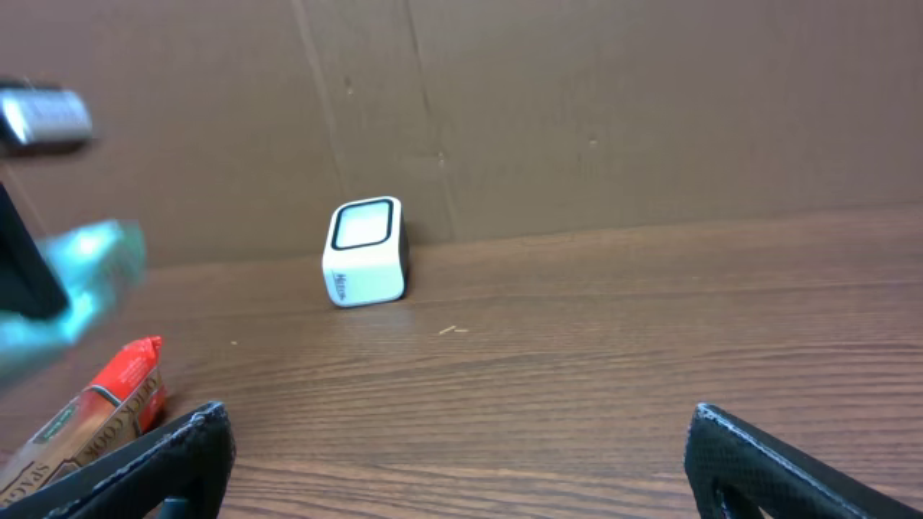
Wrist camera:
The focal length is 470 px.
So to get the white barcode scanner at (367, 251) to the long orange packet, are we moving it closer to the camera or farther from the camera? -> closer
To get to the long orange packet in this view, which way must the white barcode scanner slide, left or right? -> left
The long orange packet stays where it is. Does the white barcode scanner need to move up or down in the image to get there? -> down
